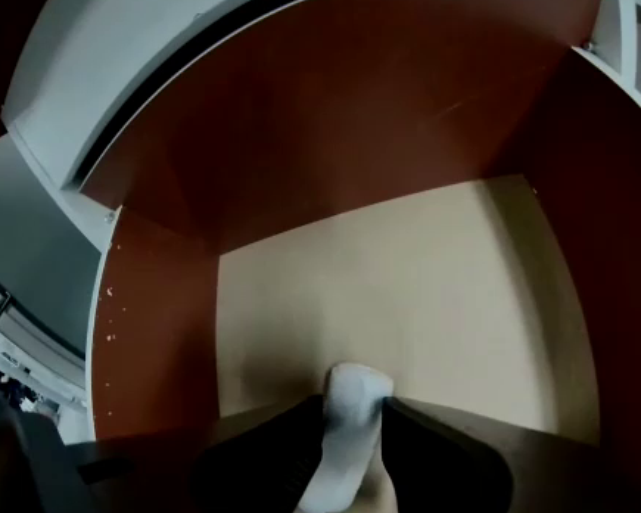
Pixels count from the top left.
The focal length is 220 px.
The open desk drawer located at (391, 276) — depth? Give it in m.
Roughly 0.169 metres from the viewpoint.
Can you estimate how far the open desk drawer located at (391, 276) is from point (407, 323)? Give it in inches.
That's roughly 1.6 inches.
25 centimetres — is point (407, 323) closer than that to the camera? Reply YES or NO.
YES.
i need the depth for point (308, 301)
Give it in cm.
Roughly 18.3 centimetres from the viewpoint.
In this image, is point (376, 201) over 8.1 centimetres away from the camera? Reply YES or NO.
YES.
